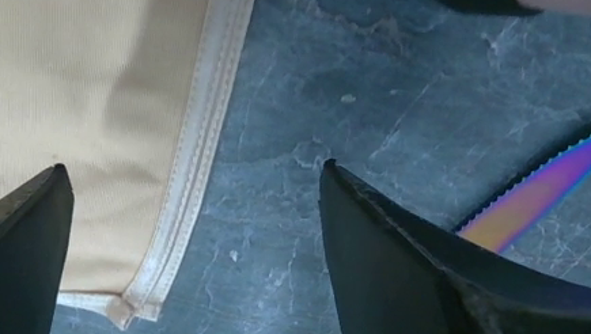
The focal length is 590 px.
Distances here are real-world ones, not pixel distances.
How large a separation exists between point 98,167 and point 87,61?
39 mm

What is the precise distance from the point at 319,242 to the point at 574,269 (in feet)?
0.278

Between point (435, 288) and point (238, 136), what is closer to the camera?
point (435, 288)

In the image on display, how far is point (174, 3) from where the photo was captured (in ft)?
0.456

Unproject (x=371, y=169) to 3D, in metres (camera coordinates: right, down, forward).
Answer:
(0.022, 0.000, 0.180)

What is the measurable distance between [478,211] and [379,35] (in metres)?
0.071

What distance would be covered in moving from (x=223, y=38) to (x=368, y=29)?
36 millimetres

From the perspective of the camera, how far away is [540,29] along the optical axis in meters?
0.151

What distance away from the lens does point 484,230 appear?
195mm

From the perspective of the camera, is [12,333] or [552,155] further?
[552,155]

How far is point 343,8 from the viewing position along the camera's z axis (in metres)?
0.144

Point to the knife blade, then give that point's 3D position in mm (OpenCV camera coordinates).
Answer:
(550,185), at (71, 4, 181)

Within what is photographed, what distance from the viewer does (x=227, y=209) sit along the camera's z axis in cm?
19.0

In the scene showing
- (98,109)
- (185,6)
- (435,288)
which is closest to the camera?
(435,288)

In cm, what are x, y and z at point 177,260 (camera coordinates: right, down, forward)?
(-4.2, 3.3, 20.7)

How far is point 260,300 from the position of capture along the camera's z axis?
0.224 m

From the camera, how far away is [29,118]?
16.1 cm

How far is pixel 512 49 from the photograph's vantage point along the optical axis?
0.506ft
